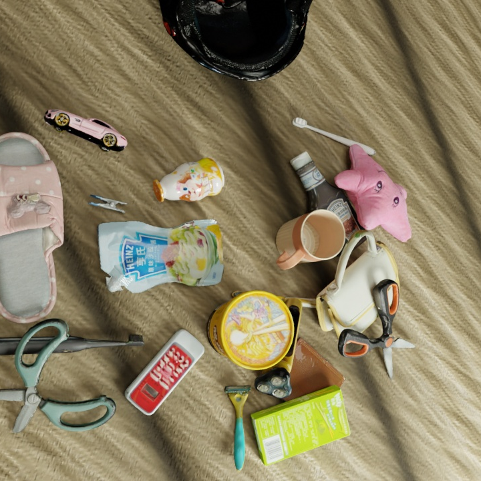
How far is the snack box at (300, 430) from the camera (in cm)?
101.9
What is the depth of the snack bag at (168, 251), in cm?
96.2
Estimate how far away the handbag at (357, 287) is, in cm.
105.0
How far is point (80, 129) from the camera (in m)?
0.903
